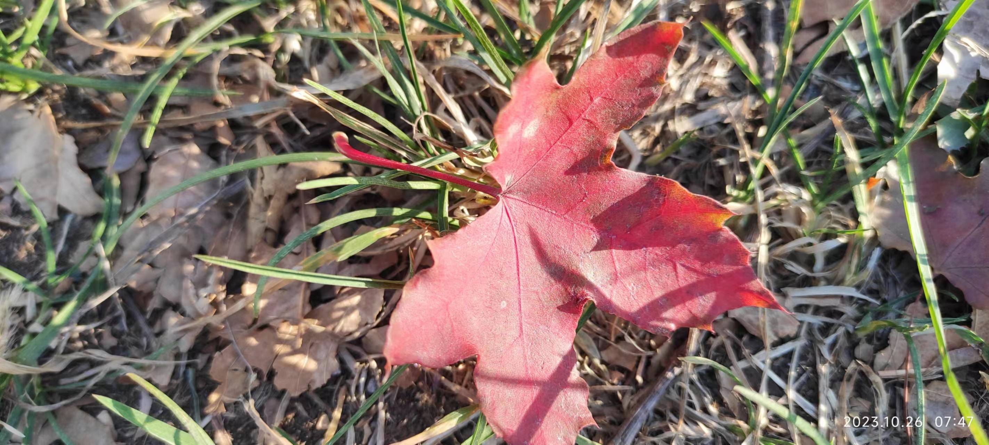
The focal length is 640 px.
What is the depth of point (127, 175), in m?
0.197
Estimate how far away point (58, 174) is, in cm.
19.6
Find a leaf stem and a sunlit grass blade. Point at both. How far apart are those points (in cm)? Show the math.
Leaf stem: pixel (405, 167), depth ≈ 15.2 cm
Sunlit grass blade: pixel (217, 175), depth ≈ 17.0 cm
Offset across the image ≈ 5.3 cm
Depth offset = 17.0 − 15.2 = 1.8 cm
Distance = √(offset across the image² + depth offset²) = √(5.3² + 1.8²) = 5.6 cm
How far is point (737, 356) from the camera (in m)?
0.192
